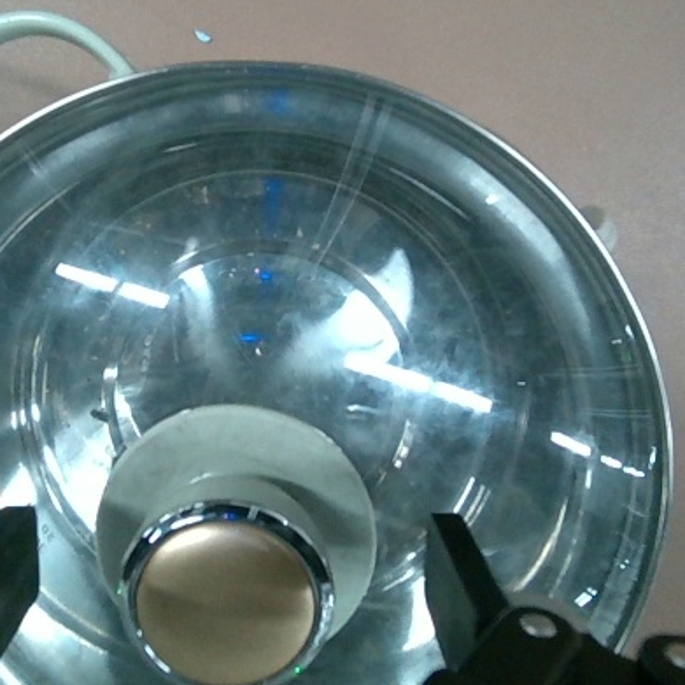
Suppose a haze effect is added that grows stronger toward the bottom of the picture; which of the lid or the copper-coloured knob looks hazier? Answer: the copper-coloured knob
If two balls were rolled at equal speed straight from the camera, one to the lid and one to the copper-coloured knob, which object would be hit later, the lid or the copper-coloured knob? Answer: the lid
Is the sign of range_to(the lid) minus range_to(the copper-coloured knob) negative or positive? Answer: positive
